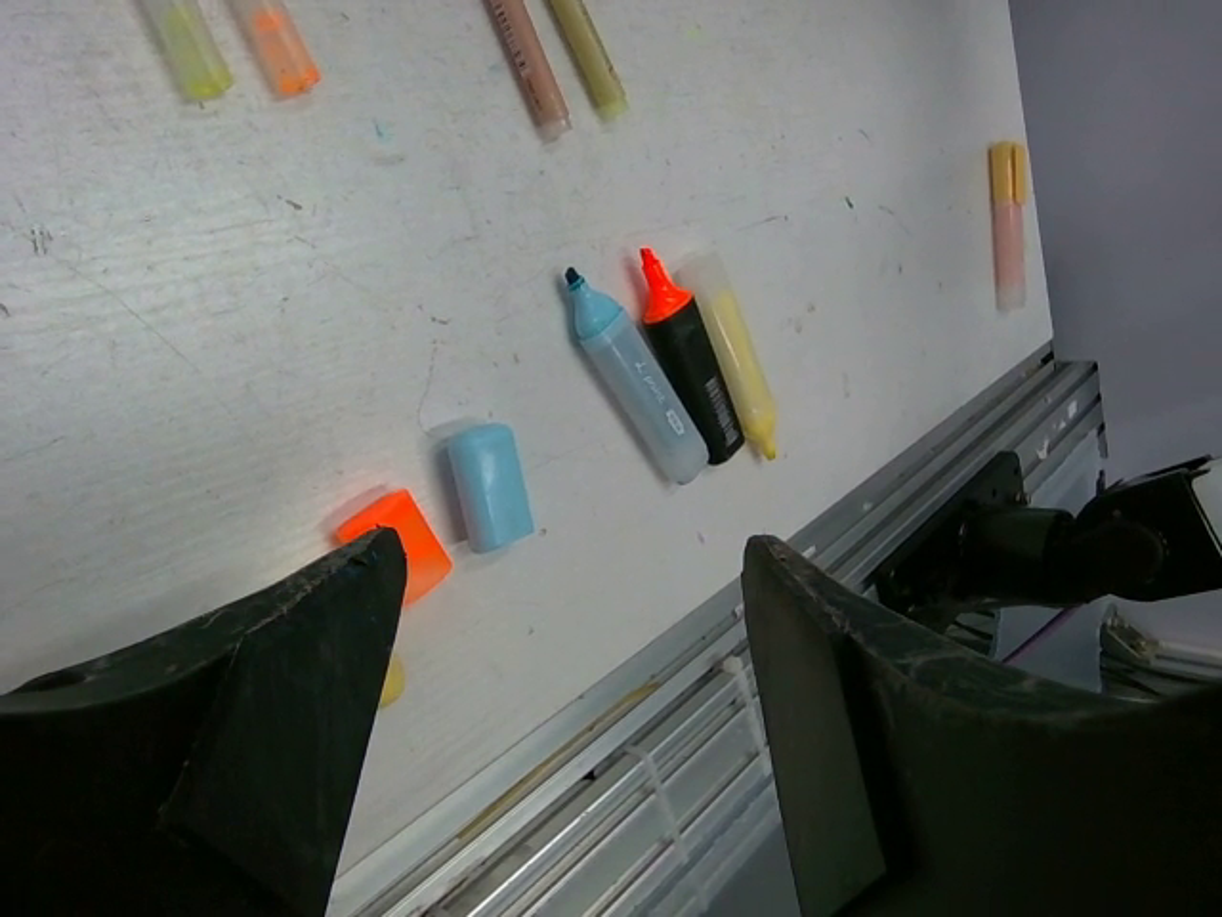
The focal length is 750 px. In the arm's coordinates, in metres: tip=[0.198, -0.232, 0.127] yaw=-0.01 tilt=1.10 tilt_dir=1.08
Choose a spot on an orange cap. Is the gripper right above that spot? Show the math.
Orange cap: pixel (396, 511)
Where the gripper would land: (336, 525)
Error right in the image ~ 0.013 m
Error up in the image ~ 0.005 m
Image right, in the arm's axes = (cos(yaw), sin(yaw)) = (cos(-0.01), sin(-0.01)) = (1.000, -0.010)
Image up, in the arm's axes = (-sin(yaw), cos(yaw)) = (0.010, 1.000)
Move = error right * image right + error up * image up = 0.013 * (1.000, -0.010) + 0.005 * (0.010, 1.000) = (0.013, 0.005) m
Goal = tip + move = (0.198, -0.232) + (0.013, 0.005) = (0.211, -0.227) m
Length of the move = sqrt(0.013**2 + 0.005**2) = 0.014 m
Lined up (within 0.02 m)? 0.014 < 0.02, so yes
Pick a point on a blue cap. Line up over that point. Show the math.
Blue cap: pixel (485, 463)
Where the gripper would land: (336, 525)
Error right in the image ~ 0.043 m
Error up in the image ~ 0.020 m
Image right, in the arm's axes = (cos(yaw), sin(yaw)) = (cos(-0.01), sin(-0.01)) = (1.000, -0.010)
Image up, in the arm's axes = (-sin(yaw), cos(yaw)) = (0.010, 1.000)
Move = error right * image right + error up * image up = 0.043 * (1.000, -0.010) + 0.020 * (0.010, 1.000) = (0.043, 0.020) m
Goal = tip + move = (0.198, -0.232) + (0.043, 0.020) = (0.241, -0.212) m
Length of the move = sqrt(0.043**2 + 0.020**2) = 0.047 m
Lined up already (within 0.02 m)? 0.047 >= 0.02, so no
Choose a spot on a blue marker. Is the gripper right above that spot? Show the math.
Blue marker: pixel (617, 348)
Where the gripper would land: (336, 525)
Error right in the image ~ 0.103 m
Error up in the image ~ 0.066 m
Image right, in the arm's axes = (cos(yaw), sin(yaw)) = (cos(-0.01), sin(-0.01)) = (1.000, -0.010)
Image up, in the arm's axes = (-sin(yaw), cos(yaw)) = (0.010, 1.000)
Move = error right * image right + error up * image up = 0.103 * (1.000, -0.010) + 0.066 * (0.010, 1.000) = (0.104, 0.065) m
Goal = tip + move = (0.198, -0.232) + (0.104, 0.065) = (0.302, -0.167) m
Length of the move = sqrt(0.104**2 + 0.065**2) = 0.123 m
Lined up (within 0.02 m)? 0.123 >= 0.02, so no
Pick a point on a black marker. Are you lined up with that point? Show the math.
Black marker: pixel (676, 333)
Where the gripper would land: (336, 525)
Error right in the image ~ 0.134 m
Error up in the image ~ 0.076 m
Image right, in the arm's axes = (cos(yaw), sin(yaw)) = (cos(-0.01), sin(-0.01)) = (1.000, -0.010)
Image up, in the arm's axes = (-sin(yaw), cos(yaw)) = (0.010, 1.000)
Move = error right * image right + error up * image up = 0.134 * (1.000, -0.010) + 0.076 * (0.010, 1.000) = (0.135, 0.075) m
Goal = tip + move = (0.198, -0.232) + (0.135, 0.075) = (0.333, -0.157) m
Length of the move = sqrt(0.135**2 + 0.075**2) = 0.154 m
Lined up (within 0.02 m)? 0.154 >= 0.02, so no
